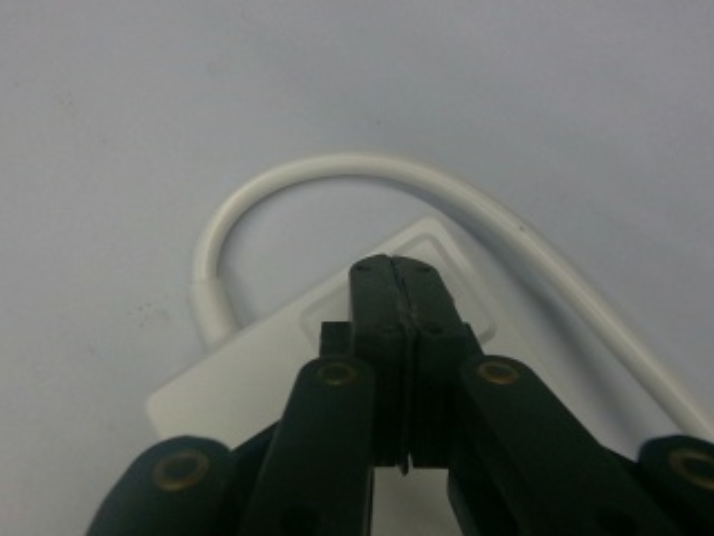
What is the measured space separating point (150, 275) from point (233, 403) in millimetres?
55

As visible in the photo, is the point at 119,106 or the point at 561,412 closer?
the point at 561,412

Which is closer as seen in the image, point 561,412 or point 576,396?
point 561,412

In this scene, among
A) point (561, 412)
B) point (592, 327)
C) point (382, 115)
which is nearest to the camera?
point (561, 412)

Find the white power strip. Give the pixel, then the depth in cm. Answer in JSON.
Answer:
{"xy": [259, 362], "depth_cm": 11.4}

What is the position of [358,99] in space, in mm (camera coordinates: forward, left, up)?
(152, 0, 53)

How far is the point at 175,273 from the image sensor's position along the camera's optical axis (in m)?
0.144

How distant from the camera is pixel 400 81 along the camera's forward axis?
152 millimetres

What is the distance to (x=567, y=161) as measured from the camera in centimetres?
14.6

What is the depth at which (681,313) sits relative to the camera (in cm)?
13.7

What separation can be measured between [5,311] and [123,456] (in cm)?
5.9

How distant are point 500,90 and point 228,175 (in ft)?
0.290

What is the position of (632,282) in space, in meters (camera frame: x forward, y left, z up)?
(0.139, -0.078, -0.004)

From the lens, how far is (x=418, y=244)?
0.117 metres

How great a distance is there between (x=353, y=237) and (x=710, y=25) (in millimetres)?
128

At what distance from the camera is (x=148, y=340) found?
14.1 centimetres

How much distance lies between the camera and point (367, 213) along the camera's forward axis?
0.145 metres

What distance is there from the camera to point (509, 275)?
0.142 m
